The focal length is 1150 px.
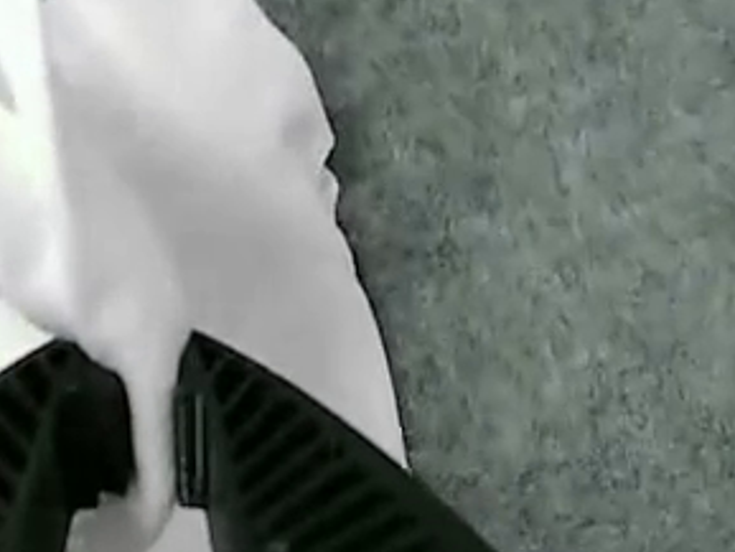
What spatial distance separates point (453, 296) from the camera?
0.220 meters

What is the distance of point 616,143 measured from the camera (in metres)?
0.237

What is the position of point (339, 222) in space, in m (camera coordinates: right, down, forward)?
(-0.005, -0.010, 0.216)

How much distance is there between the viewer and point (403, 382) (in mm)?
214

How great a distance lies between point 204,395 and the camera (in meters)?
0.116

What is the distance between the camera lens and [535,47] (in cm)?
23.5

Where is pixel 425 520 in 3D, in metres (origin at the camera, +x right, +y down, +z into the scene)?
(0.004, 0.020, 0.098)

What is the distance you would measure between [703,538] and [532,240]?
0.199 feet

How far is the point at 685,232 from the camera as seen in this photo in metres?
0.238

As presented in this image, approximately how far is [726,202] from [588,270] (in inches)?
1.34

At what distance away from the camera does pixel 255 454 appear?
0.349 feet

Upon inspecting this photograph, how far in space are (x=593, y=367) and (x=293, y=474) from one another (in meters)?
0.132

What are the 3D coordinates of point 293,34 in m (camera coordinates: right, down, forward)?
(-0.014, -0.046, 0.219)

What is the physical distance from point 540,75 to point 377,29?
34 mm

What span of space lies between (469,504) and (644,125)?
8.3 cm

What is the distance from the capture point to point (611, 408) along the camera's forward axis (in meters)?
0.226

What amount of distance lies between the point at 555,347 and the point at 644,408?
2.0cm

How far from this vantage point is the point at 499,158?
0.228 m
